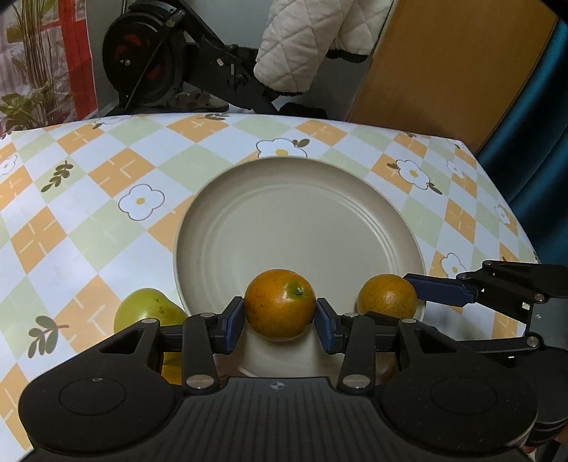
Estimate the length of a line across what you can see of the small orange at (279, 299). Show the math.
Real size: about 4.1 cm
Edges: (279, 269), (279, 340)
Size in pixels = 340 - 269 = 71 px
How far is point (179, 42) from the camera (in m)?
0.728
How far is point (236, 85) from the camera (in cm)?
82.2
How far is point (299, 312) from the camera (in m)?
0.139
